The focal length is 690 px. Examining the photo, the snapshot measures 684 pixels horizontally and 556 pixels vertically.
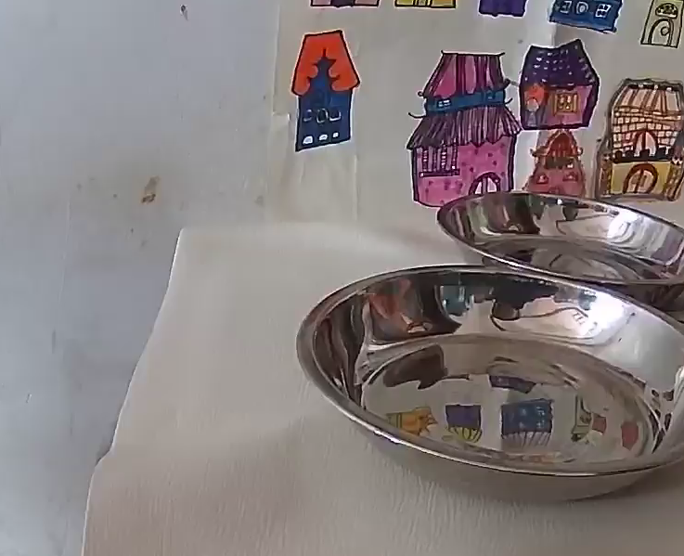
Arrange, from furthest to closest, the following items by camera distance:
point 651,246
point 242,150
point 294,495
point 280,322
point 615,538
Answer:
point 242,150 → point 651,246 → point 280,322 → point 294,495 → point 615,538

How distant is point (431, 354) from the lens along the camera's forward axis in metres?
0.29

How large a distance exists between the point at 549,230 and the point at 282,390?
0.22 m

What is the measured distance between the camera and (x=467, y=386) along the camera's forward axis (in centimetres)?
27.0

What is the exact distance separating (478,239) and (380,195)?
0.338 ft

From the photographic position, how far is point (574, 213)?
1.437 feet

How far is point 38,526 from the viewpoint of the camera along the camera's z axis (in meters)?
0.56

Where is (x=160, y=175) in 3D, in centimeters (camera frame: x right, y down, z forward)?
(-12.5, -7.2, 46.6)

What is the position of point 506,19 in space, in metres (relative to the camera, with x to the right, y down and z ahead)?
(0.106, -0.182, 0.449)

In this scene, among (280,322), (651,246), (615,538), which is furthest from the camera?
(651,246)

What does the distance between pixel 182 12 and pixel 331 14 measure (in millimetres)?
97

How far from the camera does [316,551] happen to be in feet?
0.66

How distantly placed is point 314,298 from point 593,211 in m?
0.20

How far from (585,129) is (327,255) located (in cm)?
21.6

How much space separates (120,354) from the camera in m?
0.51

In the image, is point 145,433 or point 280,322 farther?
point 280,322

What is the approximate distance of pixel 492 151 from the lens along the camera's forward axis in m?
0.49

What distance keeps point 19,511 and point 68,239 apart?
26.0 centimetres

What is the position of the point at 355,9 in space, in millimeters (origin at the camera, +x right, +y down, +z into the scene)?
(4, -178, 438)

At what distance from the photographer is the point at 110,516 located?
8.51 inches

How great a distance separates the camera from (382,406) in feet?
0.85

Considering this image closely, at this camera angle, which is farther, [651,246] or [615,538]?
[651,246]

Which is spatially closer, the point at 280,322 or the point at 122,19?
the point at 280,322
